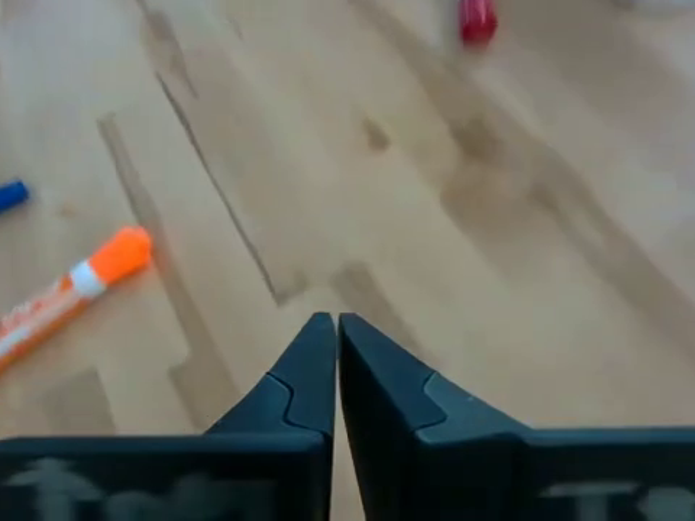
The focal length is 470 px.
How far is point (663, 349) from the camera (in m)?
0.181
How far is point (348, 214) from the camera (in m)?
0.225
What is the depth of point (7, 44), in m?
0.312
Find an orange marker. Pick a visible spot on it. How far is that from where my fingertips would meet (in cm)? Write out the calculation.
Where the fingertips would meet: pixel (344, 338), depth ≈ 10.9 cm
Orange marker: pixel (34, 314), depth ≈ 21.7 cm
Forward = object depth − fingertip depth = 21.7 − 10.9 = 10.8 cm
Right of the fingertips ≈ -13.3 cm
Down from the fingertips ≈ 0.8 cm
Distance = √(forward² + right² + down²) = √(10.8² + (-13.3)² + 0.8²) = 17.2 cm
